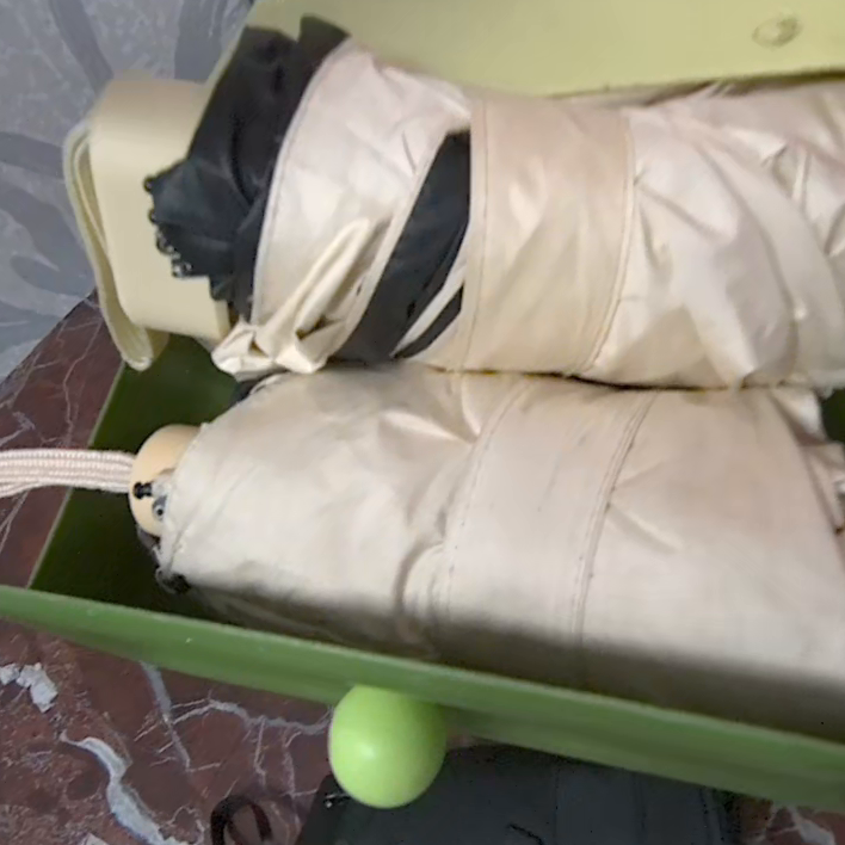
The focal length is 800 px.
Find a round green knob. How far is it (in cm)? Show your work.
Location: (386, 738)
Opposite edges: (329, 735), (441, 763)
Span in the image = √((441 − 329)² + (763 − 735)²) = 115 px
True span ≈ 2.3 cm
Distance from the camera = focal length × true span ÷ span in the image = 800 × 2.3 ÷ 115 = 16.0 cm
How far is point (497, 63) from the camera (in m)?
0.187
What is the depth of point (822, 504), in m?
0.141
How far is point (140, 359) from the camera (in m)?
0.209
